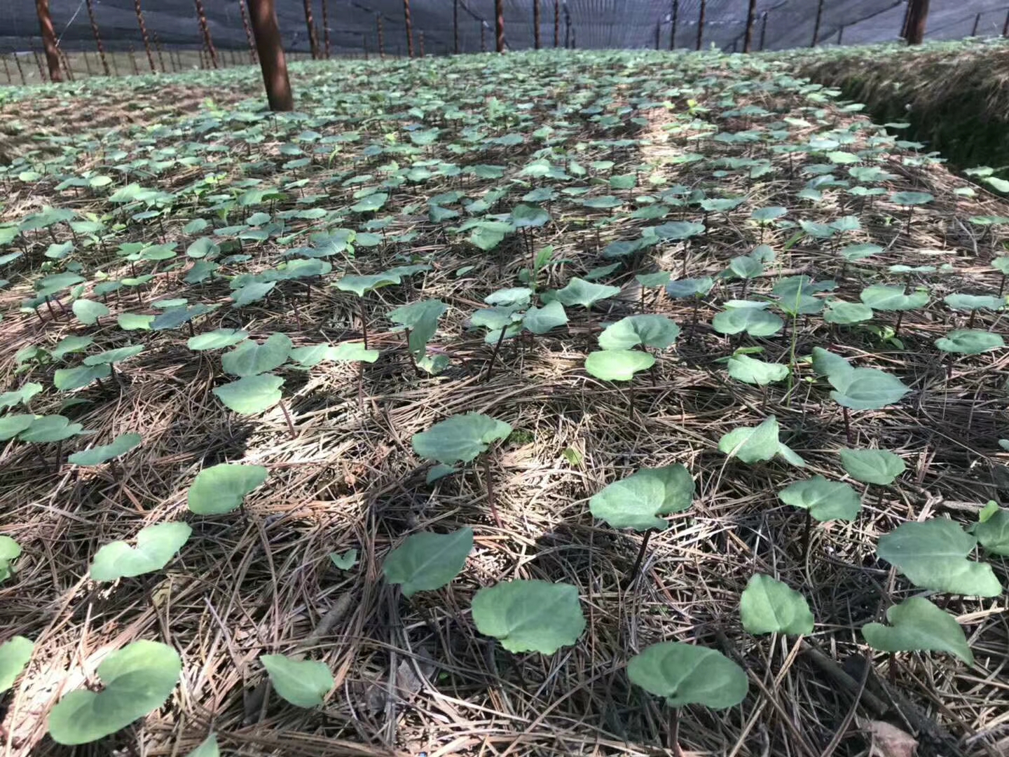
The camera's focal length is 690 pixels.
### What's the depth to the young plant sprout near (x=118, y=694)?
Around 275 millimetres

### What's the distance from my viewpoint to the surface at (x=629, y=588)?
Around 336 millimetres

### Estimate depth: the surface at (x=725, y=601).
Around 328 millimetres

### how far away is the young plant sprout near (x=118, y=694) from the surface at (x=629, y=588)
Around 223 millimetres

